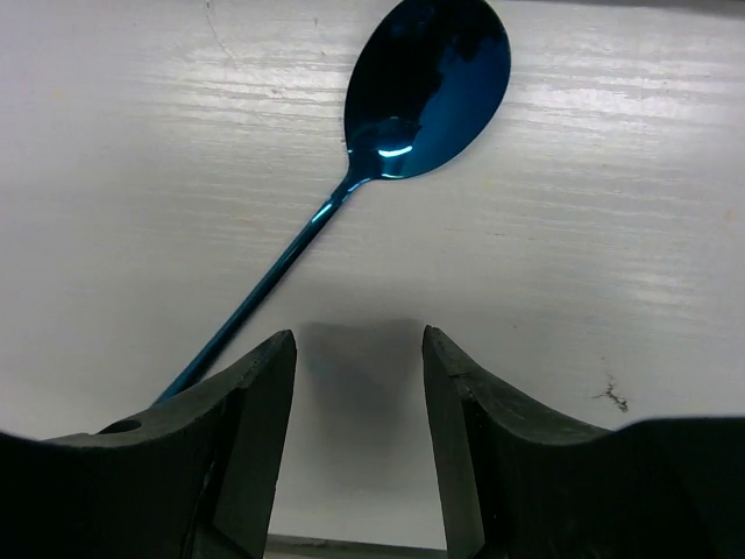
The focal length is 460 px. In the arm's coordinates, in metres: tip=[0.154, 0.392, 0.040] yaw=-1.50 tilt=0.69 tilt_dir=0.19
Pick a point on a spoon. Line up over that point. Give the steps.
Spoon: at (431, 76)
Going straight down, the gripper lands at: (362, 333)
Gap right in the image ≈ 0.023 m
Gap up in the image ≈ 0.080 m
Image right, in the arm's axes = (cos(yaw), sin(yaw)) = (cos(-1.50), sin(-1.50)) = (0.071, -0.997)
Image up, in the arm's axes = (-sin(yaw), cos(yaw)) = (0.997, 0.071)
Move = gap right × image right + gap up × image up = 0.023 × (0.071, -0.997) + 0.080 × (0.997, 0.071) = (0.081, -0.017) m
Target = tip + move = (0.154, 0.392) + (0.081, -0.017) = (0.235, 0.375) m
Distance to move = √(0.081² + (-0.017)²) = 0.083 m
Already lined up (within 0.02 m)? 0.083 ≥ 0.02, so no
